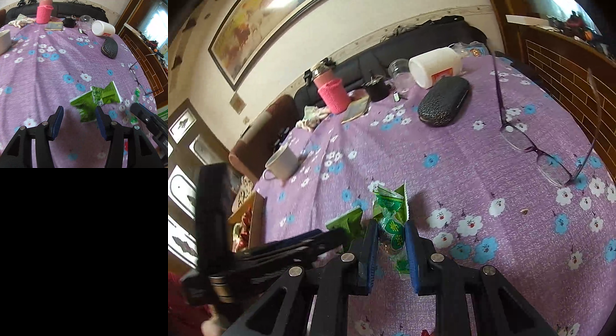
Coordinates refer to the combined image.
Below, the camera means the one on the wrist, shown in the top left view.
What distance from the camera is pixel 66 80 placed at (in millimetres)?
171

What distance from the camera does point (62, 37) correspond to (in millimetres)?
250

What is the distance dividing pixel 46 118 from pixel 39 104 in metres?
0.029

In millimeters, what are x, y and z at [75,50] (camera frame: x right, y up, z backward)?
(-25, 102, -230)

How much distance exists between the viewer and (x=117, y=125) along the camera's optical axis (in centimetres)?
7.0

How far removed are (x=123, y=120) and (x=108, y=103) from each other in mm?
67

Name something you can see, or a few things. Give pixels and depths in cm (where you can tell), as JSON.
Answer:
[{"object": "clear glass jar", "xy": [86, 21]}, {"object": "pink knitted holder", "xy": [44, 14]}, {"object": "dark patterned glasses case", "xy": [110, 47]}, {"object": "white plastic tub", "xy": [102, 29], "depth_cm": 29.9}, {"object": "white mug", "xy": [0, 42]}, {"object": "flat green snack packet", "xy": [88, 103], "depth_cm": 13.7}]

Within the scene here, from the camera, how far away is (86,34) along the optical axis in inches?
12.68

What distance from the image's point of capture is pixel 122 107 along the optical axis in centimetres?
19.0

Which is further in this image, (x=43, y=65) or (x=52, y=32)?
(x=52, y=32)

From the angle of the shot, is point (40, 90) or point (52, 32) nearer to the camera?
point (40, 90)

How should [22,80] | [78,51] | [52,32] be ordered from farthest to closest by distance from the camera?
[52,32] → [78,51] → [22,80]

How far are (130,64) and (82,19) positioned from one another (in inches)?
13.23

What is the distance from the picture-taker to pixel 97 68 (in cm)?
22.3

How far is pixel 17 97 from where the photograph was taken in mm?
116

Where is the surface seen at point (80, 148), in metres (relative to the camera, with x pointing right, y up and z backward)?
(-0.005, -0.119, -0.112)

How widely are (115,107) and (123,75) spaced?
0.132 meters

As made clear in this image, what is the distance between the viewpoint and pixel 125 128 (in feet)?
0.233
